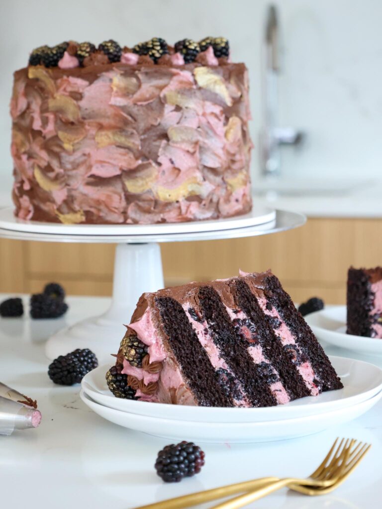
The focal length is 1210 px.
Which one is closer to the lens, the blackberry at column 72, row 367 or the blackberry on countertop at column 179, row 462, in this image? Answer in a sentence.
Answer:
Looking at the blackberry at column 72, row 367 and the blackberry on countertop at column 179, row 462, the camera sits closer to the blackberry on countertop.
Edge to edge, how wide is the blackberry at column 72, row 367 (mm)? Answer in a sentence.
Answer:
From the image, the width of the blackberry at column 72, row 367 is estimated at 21 mm.
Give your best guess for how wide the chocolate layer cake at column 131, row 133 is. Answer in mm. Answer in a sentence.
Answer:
Edge to edge, the chocolate layer cake at column 131, row 133 spans 167 mm.
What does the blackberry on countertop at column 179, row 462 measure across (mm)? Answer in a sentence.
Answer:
From the image, the width of the blackberry on countertop at column 179, row 462 is estimated at 19 mm.
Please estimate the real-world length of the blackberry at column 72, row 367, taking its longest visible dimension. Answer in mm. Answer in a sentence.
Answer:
Taking its longest dimension, the blackberry at column 72, row 367 measures about 34 mm.
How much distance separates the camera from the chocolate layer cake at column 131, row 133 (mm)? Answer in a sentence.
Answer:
The distance from the camera to the chocolate layer cake at column 131, row 133 is 847 mm.
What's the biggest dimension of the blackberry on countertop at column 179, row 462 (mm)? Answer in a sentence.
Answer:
The physical length of the blackberry on countertop at column 179, row 462 comes to roughly 27 mm.
